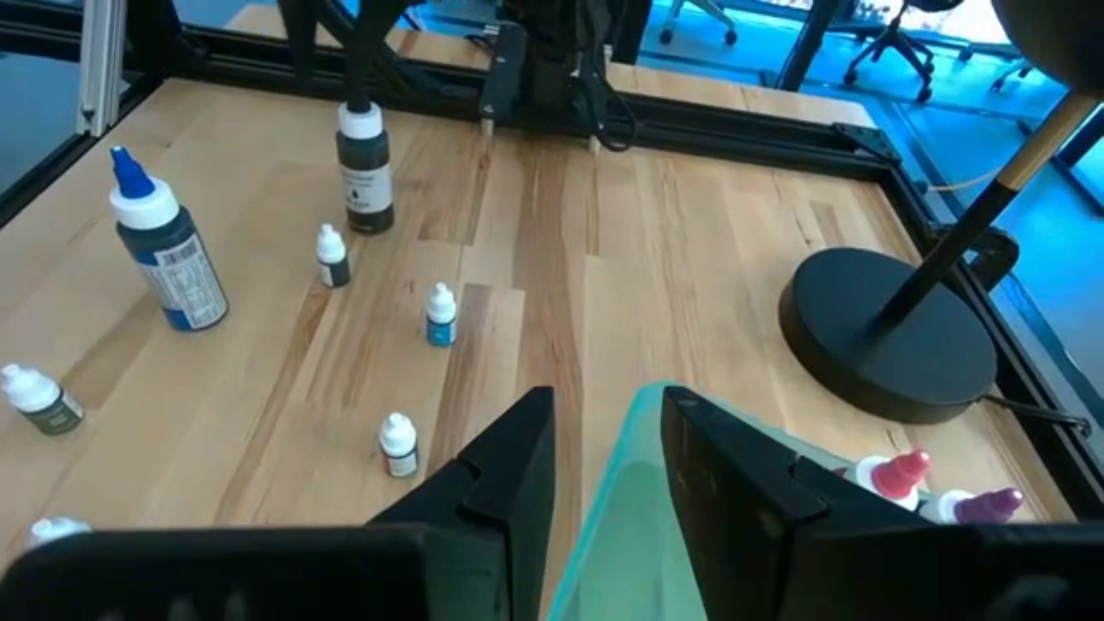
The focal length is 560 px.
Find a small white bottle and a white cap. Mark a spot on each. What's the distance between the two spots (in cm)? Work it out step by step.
Small white bottle: at (397, 432), depth ≈ 28.4 cm
White cap: at (31, 390), depth ≈ 27.3 cm
Offset in the image plane ≈ 17.9 cm
Depth offset = 28.4 − 27.3 = 1.1 cm
Distance = √(offset in the image plane² + depth offset²) = √(17.9² + 1.1²) = 17.9 cm
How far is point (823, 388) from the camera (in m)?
0.395
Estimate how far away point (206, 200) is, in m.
0.428
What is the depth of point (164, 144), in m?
0.465
